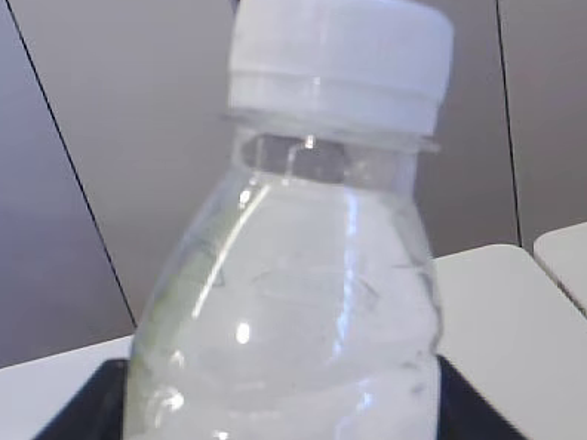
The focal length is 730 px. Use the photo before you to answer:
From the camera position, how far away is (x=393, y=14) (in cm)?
9.8

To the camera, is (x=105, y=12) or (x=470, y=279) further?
(x=105, y=12)

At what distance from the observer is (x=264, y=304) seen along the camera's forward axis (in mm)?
97

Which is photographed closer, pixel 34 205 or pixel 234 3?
pixel 234 3

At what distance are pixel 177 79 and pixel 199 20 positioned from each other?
112 millimetres

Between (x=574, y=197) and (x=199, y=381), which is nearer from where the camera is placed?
(x=199, y=381)

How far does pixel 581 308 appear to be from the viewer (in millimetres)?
675

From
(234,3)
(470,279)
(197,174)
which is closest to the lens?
(470,279)

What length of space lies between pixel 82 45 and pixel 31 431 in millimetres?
765

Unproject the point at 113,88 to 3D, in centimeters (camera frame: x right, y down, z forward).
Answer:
(-31.8, -23.3, 127.8)

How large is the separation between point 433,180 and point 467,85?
0.609ft

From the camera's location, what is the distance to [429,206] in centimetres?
140.6

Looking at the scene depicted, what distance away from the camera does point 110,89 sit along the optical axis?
128.0 cm

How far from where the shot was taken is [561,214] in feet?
4.772

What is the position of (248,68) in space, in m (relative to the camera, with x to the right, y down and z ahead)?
(-0.006, -0.021, 0.102)

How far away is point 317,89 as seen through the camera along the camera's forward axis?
98 mm

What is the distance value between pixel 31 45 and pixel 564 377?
103.0 cm

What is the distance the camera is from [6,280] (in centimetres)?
140.6

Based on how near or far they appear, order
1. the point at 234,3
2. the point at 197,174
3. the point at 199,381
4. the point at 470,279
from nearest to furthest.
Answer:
the point at 199,381 → the point at 470,279 → the point at 234,3 → the point at 197,174

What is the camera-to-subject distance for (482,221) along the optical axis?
1445 millimetres

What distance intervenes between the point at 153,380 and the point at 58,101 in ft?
4.210

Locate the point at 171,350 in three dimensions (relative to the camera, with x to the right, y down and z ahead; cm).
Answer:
(-1.7, 1.8, 9.9)

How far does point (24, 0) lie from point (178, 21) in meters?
0.262
